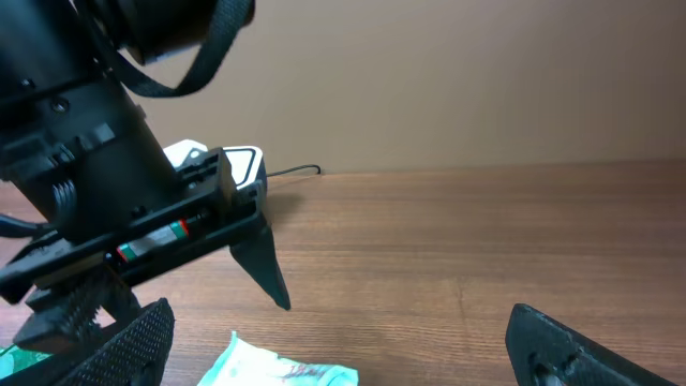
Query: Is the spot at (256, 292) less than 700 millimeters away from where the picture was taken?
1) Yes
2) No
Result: 1)
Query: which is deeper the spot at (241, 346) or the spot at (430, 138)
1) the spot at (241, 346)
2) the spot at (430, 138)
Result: 2)
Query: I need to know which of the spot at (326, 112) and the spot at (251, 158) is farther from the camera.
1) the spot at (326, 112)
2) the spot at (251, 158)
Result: 1)
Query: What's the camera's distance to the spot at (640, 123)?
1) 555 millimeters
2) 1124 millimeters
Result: 1)
